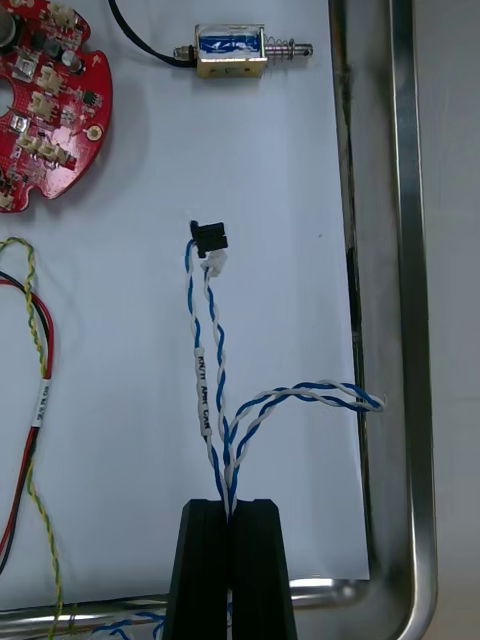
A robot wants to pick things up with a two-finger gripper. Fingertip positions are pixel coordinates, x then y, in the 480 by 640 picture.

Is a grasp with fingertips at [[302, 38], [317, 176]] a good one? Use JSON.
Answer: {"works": false, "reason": "misses"}

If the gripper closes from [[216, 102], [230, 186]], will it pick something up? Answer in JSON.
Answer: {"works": false, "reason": "misses"}

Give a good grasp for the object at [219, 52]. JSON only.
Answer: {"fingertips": [[227, 12], [231, 99]]}

